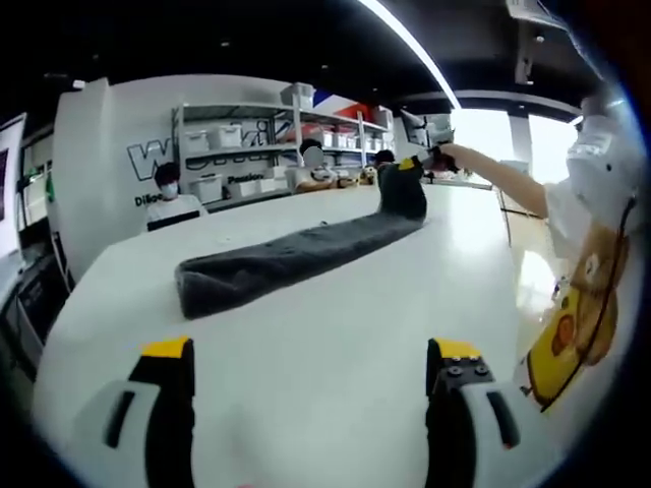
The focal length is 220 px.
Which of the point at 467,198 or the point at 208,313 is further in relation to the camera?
the point at 467,198

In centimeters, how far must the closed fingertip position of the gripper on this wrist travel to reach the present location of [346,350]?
7.2

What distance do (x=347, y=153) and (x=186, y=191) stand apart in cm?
303.5

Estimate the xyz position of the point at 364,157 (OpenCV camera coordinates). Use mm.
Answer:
(888, -1767, 4066)

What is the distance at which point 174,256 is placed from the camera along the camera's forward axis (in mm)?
452

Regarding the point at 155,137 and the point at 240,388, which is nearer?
the point at 240,388

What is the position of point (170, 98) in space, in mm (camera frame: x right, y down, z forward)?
(-1867, -1811, 1695)

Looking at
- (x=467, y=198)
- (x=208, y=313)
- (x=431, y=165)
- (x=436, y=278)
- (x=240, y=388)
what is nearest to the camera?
(x=240, y=388)

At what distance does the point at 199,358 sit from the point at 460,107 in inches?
265.33

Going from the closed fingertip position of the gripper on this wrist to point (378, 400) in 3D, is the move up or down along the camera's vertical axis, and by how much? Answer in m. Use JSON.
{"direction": "down", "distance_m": 0.062}

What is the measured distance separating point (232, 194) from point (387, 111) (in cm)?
457.6

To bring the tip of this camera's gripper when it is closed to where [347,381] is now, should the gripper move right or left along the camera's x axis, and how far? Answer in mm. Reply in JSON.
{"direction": "right", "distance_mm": 23}

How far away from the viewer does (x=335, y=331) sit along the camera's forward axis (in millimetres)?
201

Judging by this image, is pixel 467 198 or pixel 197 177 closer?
pixel 467 198

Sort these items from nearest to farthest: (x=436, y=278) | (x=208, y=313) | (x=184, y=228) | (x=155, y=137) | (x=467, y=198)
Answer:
(x=208, y=313), (x=436, y=278), (x=184, y=228), (x=467, y=198), (x=155, y=137)

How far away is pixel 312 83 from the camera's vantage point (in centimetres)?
317.9

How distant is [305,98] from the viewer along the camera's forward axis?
272.2 cm

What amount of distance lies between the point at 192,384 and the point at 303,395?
0.088 meters

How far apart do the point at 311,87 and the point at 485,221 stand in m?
3.283

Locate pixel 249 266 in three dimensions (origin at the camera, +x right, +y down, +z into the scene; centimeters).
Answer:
(-9.5, 3.1, 27.7)

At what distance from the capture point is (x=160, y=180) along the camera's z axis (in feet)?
4.181

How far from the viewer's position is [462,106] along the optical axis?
3.997 m

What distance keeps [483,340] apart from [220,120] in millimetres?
3142

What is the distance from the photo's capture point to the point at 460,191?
4.201ft

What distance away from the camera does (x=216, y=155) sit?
219.9 cm

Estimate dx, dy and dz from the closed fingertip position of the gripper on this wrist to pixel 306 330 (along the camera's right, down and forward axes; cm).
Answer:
(-1.2, 3.7, 8.1)

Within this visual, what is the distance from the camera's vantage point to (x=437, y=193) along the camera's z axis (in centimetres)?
114.8
